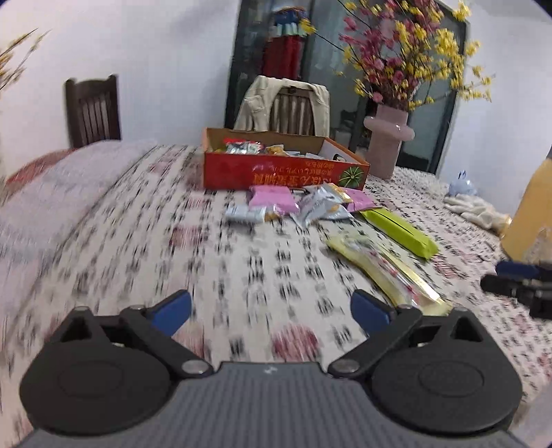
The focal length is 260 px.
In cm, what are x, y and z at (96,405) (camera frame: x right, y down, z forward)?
(-3.9, 3.9, 3.7)

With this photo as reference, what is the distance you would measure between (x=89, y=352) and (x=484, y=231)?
2.343 feet

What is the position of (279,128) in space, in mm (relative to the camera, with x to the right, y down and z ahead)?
(46, -537, 1313)

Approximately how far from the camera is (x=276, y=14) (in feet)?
3.608

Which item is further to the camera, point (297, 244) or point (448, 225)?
point (448, 225)

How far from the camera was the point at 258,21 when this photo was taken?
1.463m

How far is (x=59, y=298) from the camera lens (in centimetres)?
18.6

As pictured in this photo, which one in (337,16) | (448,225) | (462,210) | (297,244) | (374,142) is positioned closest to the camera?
(297,244)

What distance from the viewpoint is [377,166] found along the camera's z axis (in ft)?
2.115

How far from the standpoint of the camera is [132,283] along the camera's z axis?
0.230m

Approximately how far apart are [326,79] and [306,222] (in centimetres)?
214.8

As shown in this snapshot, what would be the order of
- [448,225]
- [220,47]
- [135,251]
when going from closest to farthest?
[135,251] < [448,225] < [220,47]

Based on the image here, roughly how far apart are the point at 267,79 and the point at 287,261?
1.162 metres

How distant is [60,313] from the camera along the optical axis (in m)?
0.174

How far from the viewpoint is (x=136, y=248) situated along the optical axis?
0.905ft

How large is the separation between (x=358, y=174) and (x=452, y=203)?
323mm

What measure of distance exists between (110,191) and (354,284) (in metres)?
0.408

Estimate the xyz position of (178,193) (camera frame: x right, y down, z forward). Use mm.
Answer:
(-154, -59, 405)

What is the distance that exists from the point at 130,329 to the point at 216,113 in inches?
74.95

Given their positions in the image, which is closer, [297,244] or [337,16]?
[297,244]

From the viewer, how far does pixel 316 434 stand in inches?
1.49

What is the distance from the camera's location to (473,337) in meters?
0.064

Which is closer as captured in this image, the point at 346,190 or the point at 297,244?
the point at 297,244
